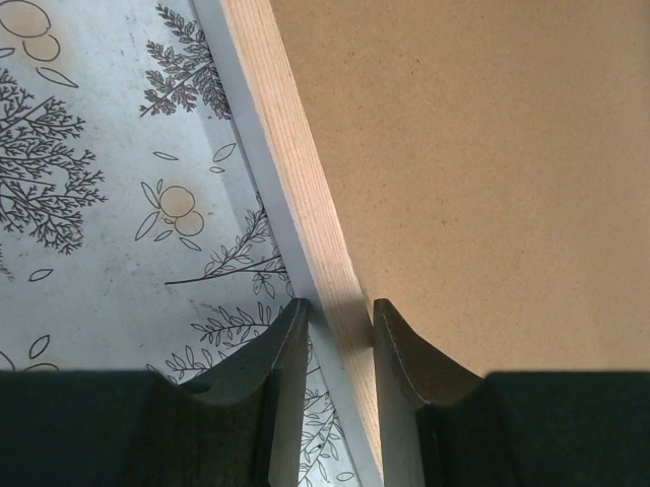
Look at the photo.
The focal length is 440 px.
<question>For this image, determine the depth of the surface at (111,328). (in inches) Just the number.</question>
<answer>5.1</answer>
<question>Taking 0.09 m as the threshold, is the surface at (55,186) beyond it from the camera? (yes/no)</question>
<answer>Yes</answer>
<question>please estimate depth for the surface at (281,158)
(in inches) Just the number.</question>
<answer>5.3</answer>
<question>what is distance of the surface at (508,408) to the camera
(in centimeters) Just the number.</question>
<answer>3.3</answer>
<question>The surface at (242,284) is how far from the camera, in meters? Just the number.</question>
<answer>0.146</answer>
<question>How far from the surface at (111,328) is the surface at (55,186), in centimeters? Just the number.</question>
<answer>4.2</answer>
